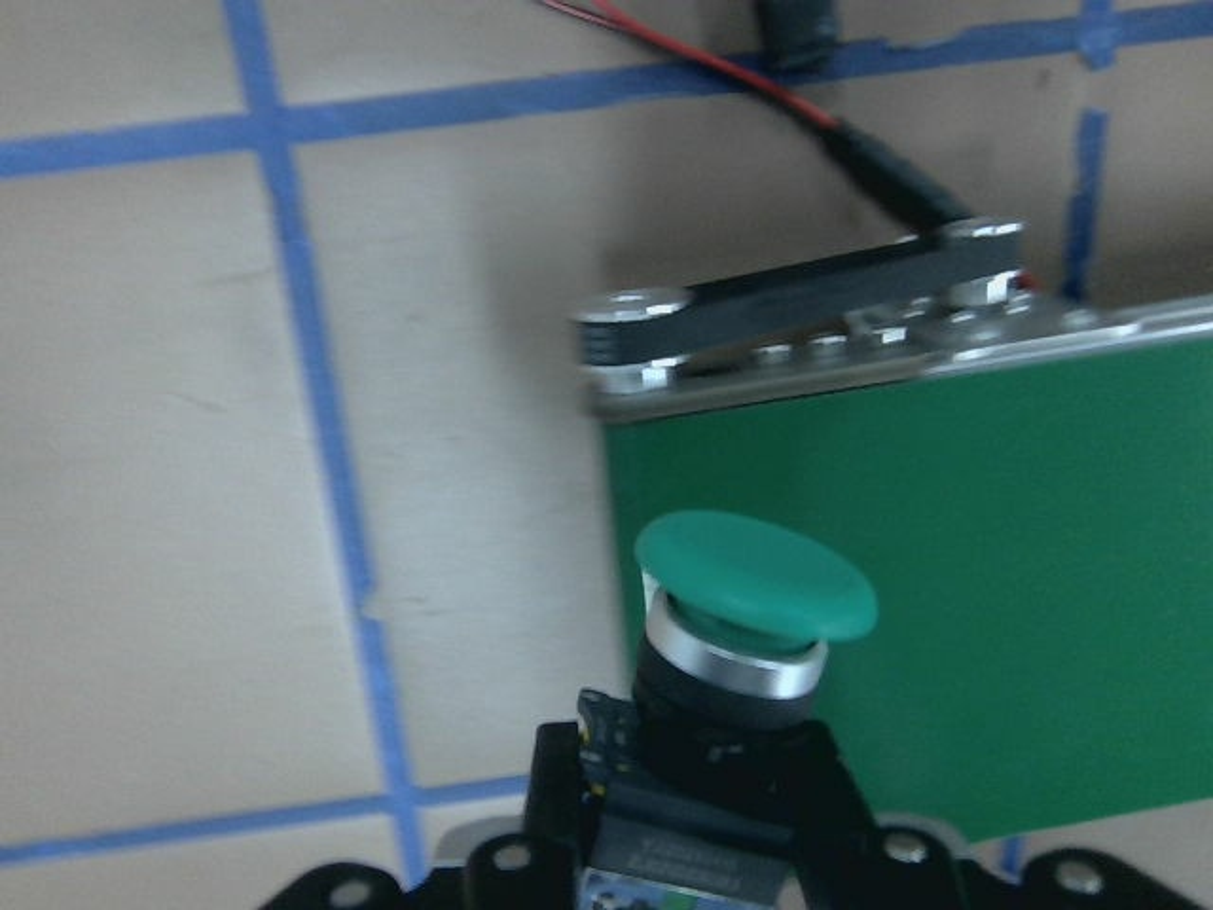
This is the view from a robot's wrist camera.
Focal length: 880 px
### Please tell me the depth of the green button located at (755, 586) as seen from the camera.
0.145 meters

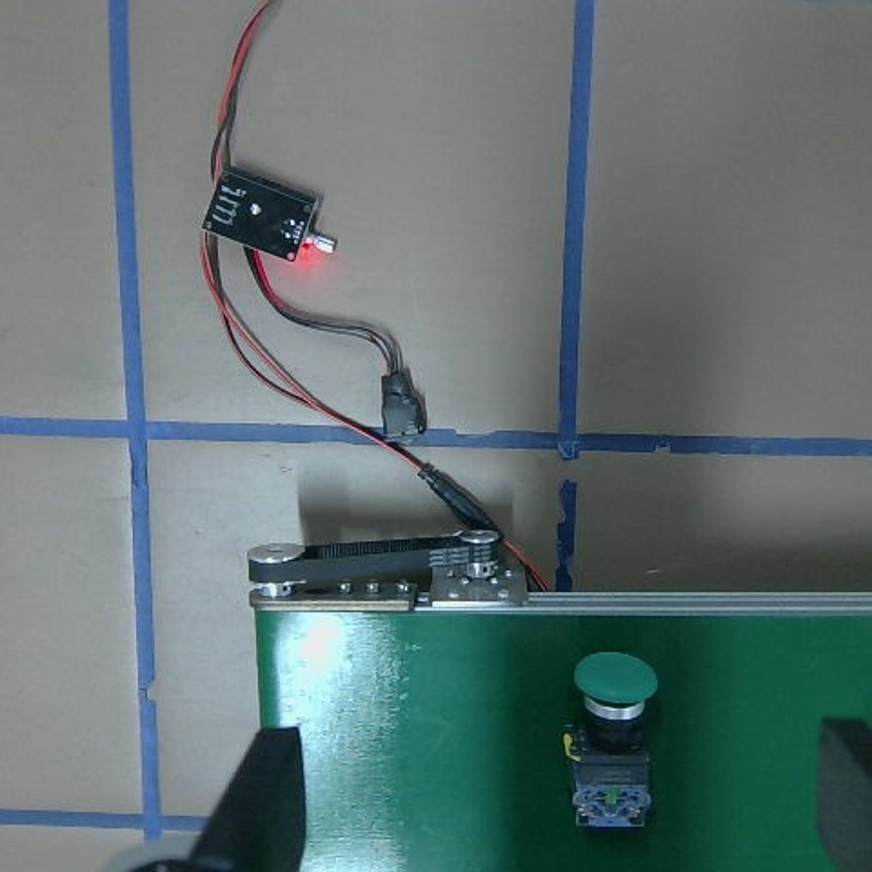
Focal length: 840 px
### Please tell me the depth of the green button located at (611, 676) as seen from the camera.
0.405 meters

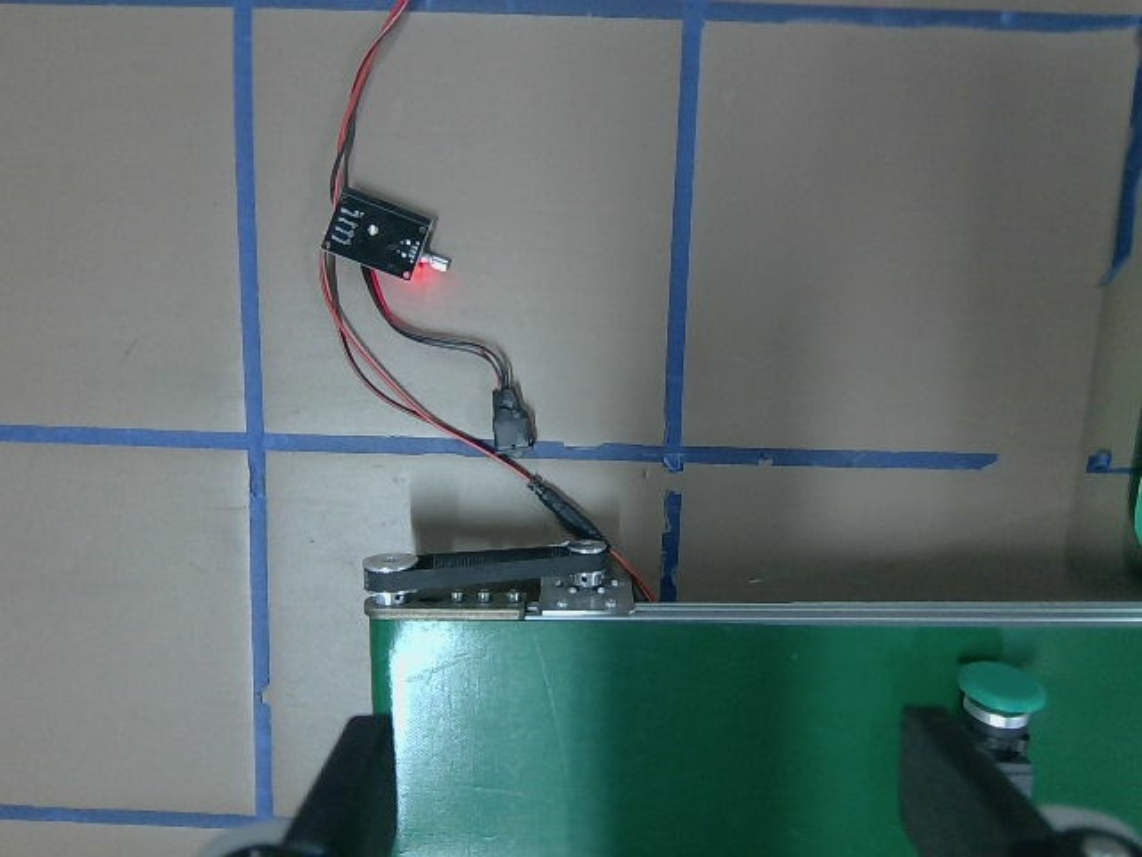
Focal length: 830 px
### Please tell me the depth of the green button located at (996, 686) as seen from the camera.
0.416 meters

